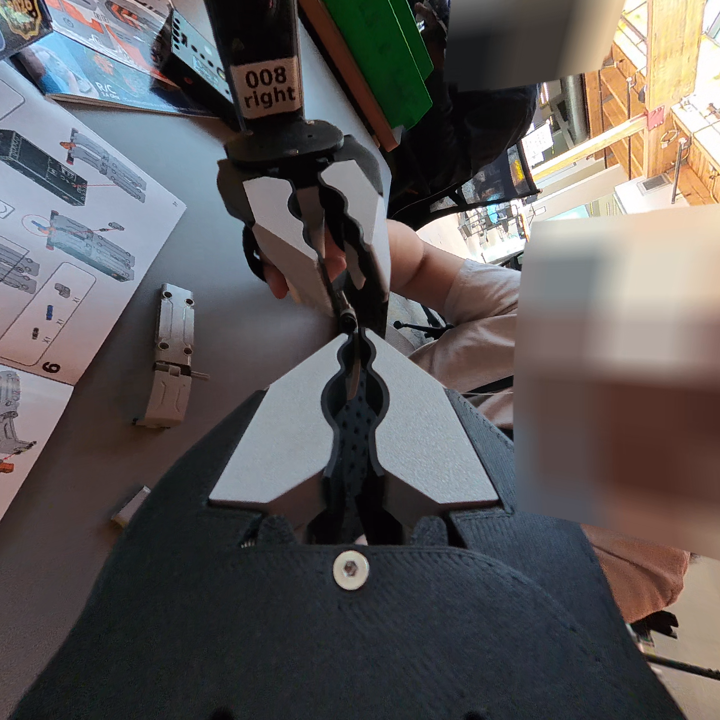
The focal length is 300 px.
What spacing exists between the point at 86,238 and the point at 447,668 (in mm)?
292

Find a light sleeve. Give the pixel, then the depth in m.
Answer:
(475,311), 0.465 m

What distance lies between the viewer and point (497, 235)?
14.955 feet

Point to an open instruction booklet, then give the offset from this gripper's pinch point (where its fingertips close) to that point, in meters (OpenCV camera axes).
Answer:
(78, 233), offset (-0.192, -0.072, 0.054)

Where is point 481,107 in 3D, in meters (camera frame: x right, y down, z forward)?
(0.346, -0.720, 0.863)

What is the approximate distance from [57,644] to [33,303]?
19.0 centimetres

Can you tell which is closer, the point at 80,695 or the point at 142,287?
the point at 80,695

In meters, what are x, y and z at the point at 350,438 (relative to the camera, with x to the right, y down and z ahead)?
(-0.011, 0.094, 0.360)

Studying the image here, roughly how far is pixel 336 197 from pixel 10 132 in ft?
0.710

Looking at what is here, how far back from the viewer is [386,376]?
0.101 meters

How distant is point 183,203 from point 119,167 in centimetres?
4.9

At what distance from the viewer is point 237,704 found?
0.038 m

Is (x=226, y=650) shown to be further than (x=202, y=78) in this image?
No

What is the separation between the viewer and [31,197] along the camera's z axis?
191 mm

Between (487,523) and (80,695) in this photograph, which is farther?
(487,523)

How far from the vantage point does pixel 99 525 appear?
0.187m

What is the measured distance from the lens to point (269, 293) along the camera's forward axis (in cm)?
33.7

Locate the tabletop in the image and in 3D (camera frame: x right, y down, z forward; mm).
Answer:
(233, 241), at (-131, -123, 313)

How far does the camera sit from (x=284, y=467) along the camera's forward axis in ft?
0.235

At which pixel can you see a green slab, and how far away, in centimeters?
(374, 62), 62.9 centimeters

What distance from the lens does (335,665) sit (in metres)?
0.041
